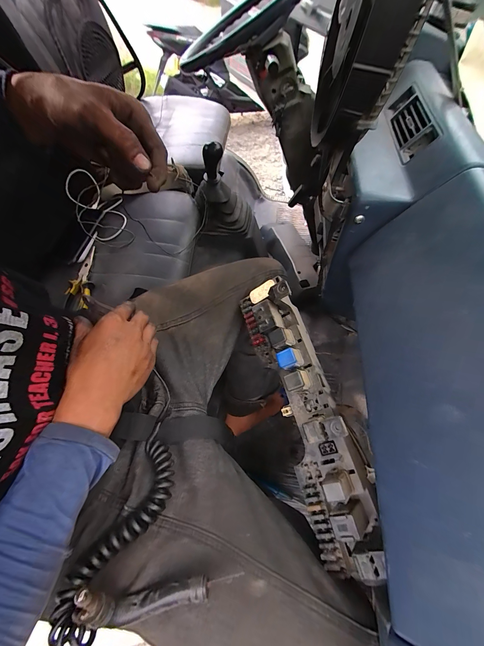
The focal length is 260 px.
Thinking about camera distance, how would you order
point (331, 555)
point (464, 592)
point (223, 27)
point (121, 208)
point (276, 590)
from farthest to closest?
point (223, 27)
point (121, 208)
point (331, 555)
point (276, 590)
point (464, 592)

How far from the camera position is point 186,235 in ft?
2.12

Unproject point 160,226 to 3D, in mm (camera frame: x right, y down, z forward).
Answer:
(-204, -241, 648)

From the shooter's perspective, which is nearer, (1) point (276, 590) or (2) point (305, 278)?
(1) point (276, 590)

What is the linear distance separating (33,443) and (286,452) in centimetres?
68.4

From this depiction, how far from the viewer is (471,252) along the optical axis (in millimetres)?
251

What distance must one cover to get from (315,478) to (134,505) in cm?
22.8

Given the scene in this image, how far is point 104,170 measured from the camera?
0.68 meters

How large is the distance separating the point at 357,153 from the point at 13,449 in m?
0.55

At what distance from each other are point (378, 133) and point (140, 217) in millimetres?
537

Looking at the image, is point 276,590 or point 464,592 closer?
point 464,592

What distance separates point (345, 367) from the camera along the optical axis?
0.88 meters

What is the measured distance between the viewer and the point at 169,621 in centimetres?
25.8

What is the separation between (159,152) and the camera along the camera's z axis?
28.9 cm

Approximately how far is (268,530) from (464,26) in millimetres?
856

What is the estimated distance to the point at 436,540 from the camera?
19.5 cm

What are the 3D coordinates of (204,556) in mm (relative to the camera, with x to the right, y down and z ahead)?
(-41, 253, 282)

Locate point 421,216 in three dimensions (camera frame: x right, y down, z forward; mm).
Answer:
(217, -129, 315)

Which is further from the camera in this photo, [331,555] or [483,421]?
[331,555]

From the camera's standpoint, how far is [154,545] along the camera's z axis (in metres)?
0.28

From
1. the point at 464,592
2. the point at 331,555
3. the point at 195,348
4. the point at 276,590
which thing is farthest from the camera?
the point at 195,348

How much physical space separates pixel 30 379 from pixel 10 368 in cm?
2.3

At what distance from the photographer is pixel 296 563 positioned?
29.0cm
